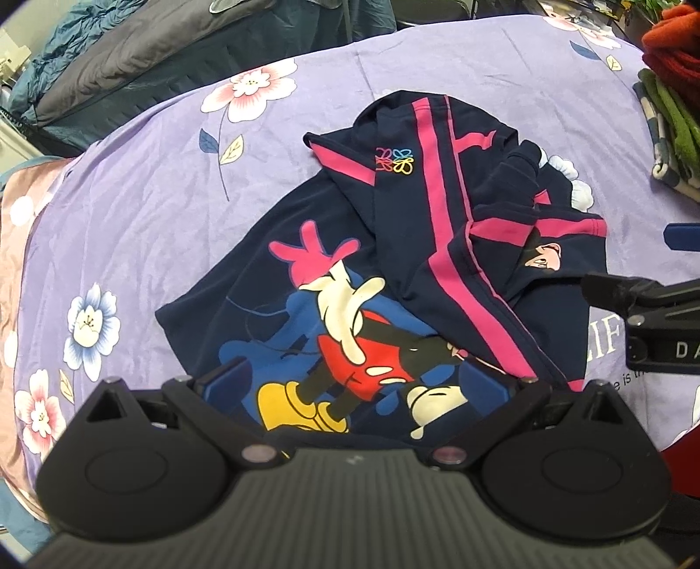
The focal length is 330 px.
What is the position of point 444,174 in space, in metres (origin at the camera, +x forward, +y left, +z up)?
(0.274, -0.078, 0.096)

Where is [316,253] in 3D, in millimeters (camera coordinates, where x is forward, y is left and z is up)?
(282, 37, 24)

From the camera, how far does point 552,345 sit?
0.759ft

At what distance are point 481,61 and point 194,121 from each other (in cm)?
42.1

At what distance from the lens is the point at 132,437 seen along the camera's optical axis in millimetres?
54

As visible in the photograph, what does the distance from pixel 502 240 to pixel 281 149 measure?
26.3 cm

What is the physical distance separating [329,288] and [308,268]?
28 mm

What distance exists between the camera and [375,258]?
0.893ft

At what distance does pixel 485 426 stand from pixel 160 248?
39.0cm

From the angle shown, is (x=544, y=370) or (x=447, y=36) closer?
(x=544, y=370)

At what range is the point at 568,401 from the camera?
0.076 m

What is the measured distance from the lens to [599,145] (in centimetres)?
28.9

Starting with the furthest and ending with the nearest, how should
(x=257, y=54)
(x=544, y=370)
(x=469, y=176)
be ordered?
(x=257, y=54) > (x=469, y=176) > (x=544, y=370)

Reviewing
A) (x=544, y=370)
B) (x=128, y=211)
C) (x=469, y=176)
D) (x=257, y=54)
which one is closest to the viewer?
(x=544, y=370)

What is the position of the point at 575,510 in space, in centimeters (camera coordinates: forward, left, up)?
(3.6, -3.8, -4.0)

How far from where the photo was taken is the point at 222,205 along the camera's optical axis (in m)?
0.342

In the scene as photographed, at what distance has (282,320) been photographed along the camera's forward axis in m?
0.267

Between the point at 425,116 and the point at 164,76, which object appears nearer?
the point at 425,116

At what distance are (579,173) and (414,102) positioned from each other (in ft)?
0.672

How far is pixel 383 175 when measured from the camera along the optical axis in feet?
0.925

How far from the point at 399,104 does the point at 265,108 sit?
18.8 centimetres

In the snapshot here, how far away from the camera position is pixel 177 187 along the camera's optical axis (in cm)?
36.1

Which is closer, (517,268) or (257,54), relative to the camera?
(517,268)
